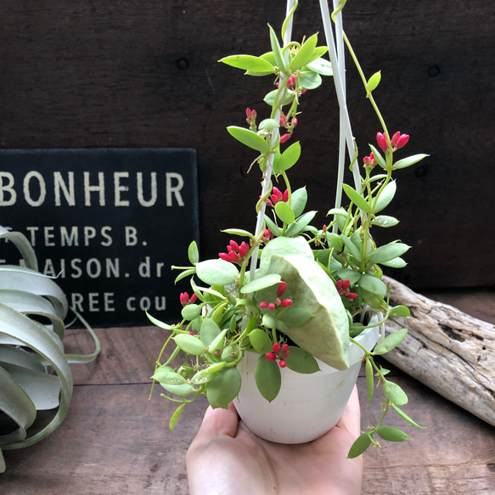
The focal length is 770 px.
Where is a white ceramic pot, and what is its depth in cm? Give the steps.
Pixel: (300, 398)
Edges: (245, 422), (378, 337)
Size in pixels = √((378 − 245)² + (422 − 337)²) = 158 px
True size ≈ 11.1 cm
Depth = focal length × true size ÷ size in pixels = 770 × 11.1 ÷ 158 = 54.1 cm
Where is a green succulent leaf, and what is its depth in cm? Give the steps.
Pixel: (249, 63)
Edges: (218, 60), (274, 69)
Size in pixels = √((274 − 218)² + (69 − 60)²) = 57 px
True size ≈ 3.3 cm
Depth = focal length × true size ÷ size in pixels = 770 × 3.3 ÷ 57 = 44.6 cm
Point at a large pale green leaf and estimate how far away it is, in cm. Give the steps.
Pixel: (314, 302)
Edges: (272, 241), (343, 368)
Size in pixels = √((343 − 272)² + (368 − 241)²) = 145 px
True size ≈ 8.7 cm
Depth = focal length × true size ÷ size in pixels = 770 × 8.7 ÷ 145 = 46.2 cm
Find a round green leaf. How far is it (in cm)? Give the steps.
Pixel: (267, 378)
Edges: (263, 355), (272, 400)
Size in pixels = √((272 − 263)² + (400 − 355)²) = 46 px
True size ≈ 2.8 cm
Depth = focal length × true size ÷ size in pixels = 770 × 2.8 ÷ 46 = 46.9 cm
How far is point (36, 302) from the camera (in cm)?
71.5
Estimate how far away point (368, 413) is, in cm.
71.8
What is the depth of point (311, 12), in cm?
77.9
